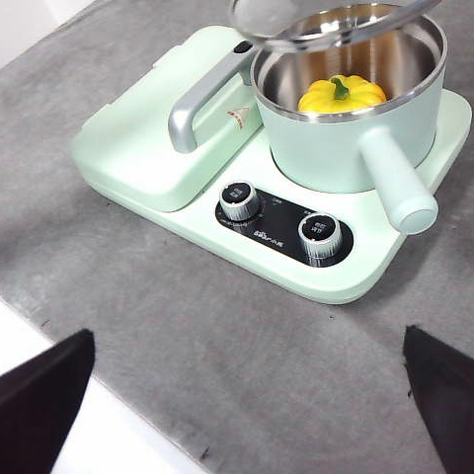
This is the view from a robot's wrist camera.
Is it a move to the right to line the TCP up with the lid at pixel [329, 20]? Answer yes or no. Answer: Yes.
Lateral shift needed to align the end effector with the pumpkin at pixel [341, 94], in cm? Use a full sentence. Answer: The lateral shift required before the jaws line up with the pumpkin at pixel [341, 94] is 8.0 cm to the right.
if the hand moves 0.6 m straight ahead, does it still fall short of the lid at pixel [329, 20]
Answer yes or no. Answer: No.
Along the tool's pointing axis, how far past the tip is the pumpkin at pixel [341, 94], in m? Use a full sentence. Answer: Along where the gripper points, the separation between its tips and the pumpkin at pixel [341, 94] is 0.302 m.
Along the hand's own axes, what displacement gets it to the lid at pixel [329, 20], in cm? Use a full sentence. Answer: The gripper should go 7.2 cm to the right, 10.7 cm up and 34.0 cm forward.
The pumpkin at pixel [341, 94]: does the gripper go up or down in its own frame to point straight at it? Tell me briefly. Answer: It's up in the gripper's frame.
